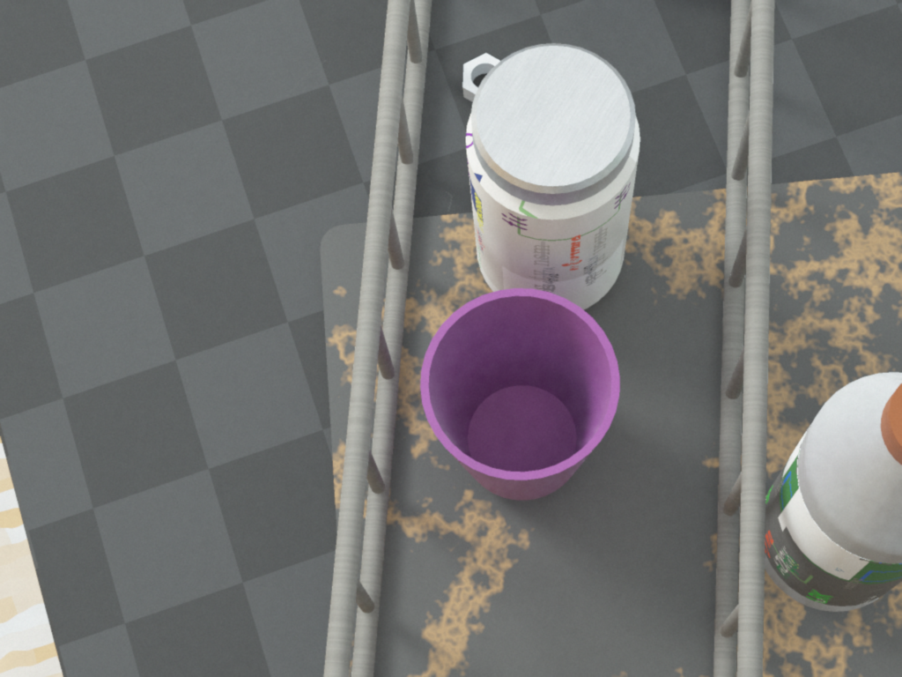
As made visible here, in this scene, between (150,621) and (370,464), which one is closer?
(370,464)

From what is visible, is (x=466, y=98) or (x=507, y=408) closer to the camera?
(x=507, y=408)

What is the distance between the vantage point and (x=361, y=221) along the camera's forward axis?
0.717 m

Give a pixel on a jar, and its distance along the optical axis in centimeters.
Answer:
[552,172], 56.9 centimeters

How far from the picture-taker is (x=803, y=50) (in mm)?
731

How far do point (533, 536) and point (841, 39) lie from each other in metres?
0.263

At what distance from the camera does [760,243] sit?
606 mm

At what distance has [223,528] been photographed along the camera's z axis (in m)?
0.679

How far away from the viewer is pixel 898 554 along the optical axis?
53.2 centimetres

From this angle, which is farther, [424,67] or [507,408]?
[424,67]

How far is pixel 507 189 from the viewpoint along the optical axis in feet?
1.896

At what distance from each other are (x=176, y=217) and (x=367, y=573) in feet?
0.599

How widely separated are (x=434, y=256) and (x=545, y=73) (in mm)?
146

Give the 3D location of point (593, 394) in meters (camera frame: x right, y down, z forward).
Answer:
(0.055, 0.022, 0.634)

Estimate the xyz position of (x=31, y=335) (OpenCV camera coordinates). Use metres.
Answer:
(-0.181, -0.001, 0.709)

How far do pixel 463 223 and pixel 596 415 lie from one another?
0.128m

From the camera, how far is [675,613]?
658 mm

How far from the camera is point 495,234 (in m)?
0.624
